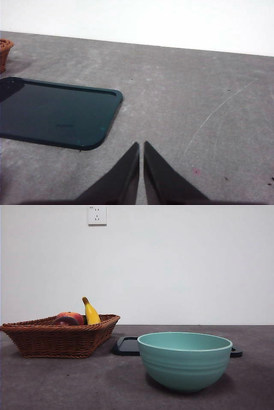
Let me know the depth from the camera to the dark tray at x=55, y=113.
approx. 33.3 centimetres

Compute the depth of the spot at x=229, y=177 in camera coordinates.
approx. 24.5 centimetres

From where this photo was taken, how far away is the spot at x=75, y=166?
approx. 24.8 centimetres

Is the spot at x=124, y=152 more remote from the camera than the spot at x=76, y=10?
no

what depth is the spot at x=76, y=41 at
approx. 69.6 centimetres

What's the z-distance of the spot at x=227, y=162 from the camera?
approx. 26.6 centimetres

